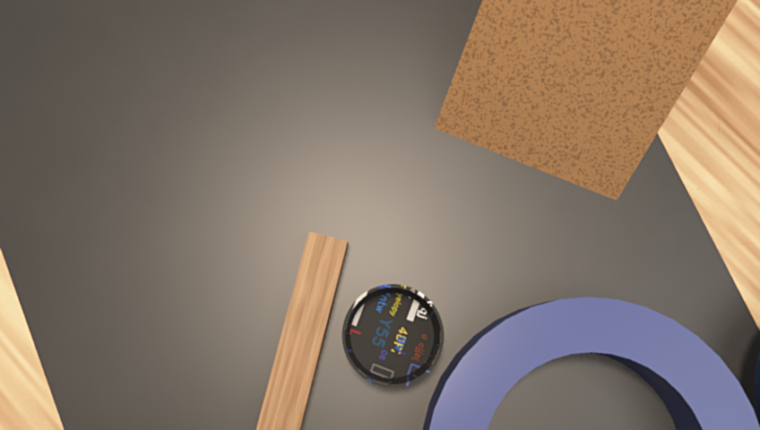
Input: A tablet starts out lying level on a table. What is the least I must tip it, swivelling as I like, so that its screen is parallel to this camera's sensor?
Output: 9°
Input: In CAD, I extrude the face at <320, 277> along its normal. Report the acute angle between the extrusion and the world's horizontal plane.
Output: 90°
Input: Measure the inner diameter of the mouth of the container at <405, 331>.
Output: 1.3 in
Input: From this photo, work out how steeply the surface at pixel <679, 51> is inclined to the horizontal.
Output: 45°
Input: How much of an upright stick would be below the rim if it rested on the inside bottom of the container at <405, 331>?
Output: 0.7 in
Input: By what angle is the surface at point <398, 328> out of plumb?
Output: 90°
